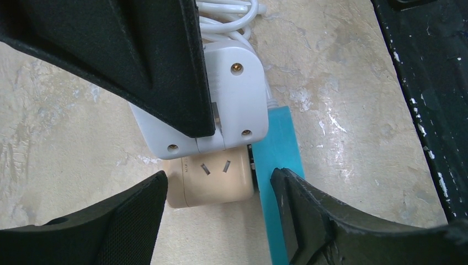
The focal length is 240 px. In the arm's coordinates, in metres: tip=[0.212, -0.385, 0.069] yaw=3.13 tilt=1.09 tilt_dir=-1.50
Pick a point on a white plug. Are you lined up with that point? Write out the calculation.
White plug: pixel (208, 176)
Going straight down, the gripper lands at: (225, 173)
Gap right in the image: about -0.011 m
Gap up in the image: about -0.002 m
Image right, in the arm's axes = (cos(yaw), sin(yaw)) = (cos(3.13), sin(3.13)) = (-1.000, 0.012)
Image up, in the arm's axes = (-sin(yaw), cos(yaw)) = (-0.012, -1.000)
Move = gap right * image right + gap up * image up = -0.011 * (-1.000, 0.012) + (-0.002) * (-0.012, -1.000) = (0.011, 0.002) m
New position = tip + move = (0.212, -0.385) + (0.011, 0.002) = (0.223, -0.383) m
Distance to move = sqrt(0.011^2 + 0.002^2) = 0.011 m
Lined up (within 0.02 m)? 0.011 < 0.02, so yes
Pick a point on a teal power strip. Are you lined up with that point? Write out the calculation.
Teal power strip: pixel (275, 151)
Going straight down, the gripper lands at: (225, 173)
Gap right in the image: about 0.032 m
Gap up in the image: about 0.015 m
Image right, in the arm's axes = (cos(yaw), sin(yaw)) = (cos(3.13), sin(3.13)) = (-1.000, 0.012)
Image up, in the arm's axes = (-sin(yaw), cos(yaw)) = (-0.012, -1.000)
Move = gap right * image right + gap up * image up = 0.032 * (-1.000, 0.012) + 0.015 * (-0.012, -1.000) = (-0.032, -0.015) m
New position = tip + move = (0.212, -0.385) + (-0.032, -0.015) = (0.180, -0.400) m
Distance to move = sqrt((-0.032)^2 + (-0.015)^2) = 0.035 m
Lined up (within 0.02 m)? 0.035 >= 0.02, so no
